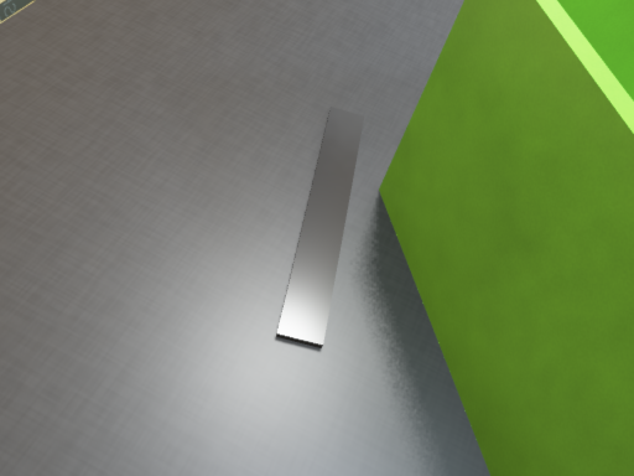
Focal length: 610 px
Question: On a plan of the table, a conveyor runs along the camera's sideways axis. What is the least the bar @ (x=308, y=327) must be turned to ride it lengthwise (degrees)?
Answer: 80

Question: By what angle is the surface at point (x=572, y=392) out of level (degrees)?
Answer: 90

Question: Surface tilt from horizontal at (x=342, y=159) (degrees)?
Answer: 0

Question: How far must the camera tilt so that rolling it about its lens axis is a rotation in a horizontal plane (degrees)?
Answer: 38

